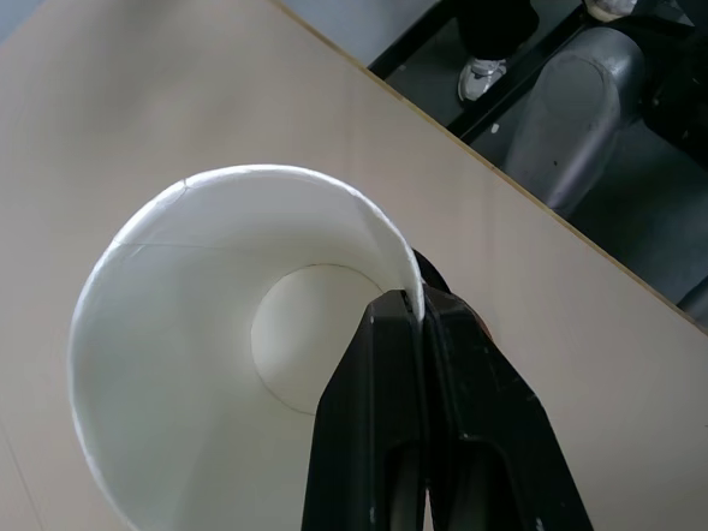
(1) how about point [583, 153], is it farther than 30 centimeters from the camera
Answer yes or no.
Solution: yes
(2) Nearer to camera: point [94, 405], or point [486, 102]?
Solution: point [94, 405]
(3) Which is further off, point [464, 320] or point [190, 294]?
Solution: point [190, 294]
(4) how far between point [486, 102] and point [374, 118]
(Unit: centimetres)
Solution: 77.9 centimeters
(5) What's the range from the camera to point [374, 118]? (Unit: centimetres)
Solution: 32.8 centimeters
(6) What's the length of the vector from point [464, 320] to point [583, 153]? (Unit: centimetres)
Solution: 37.2 centimeters
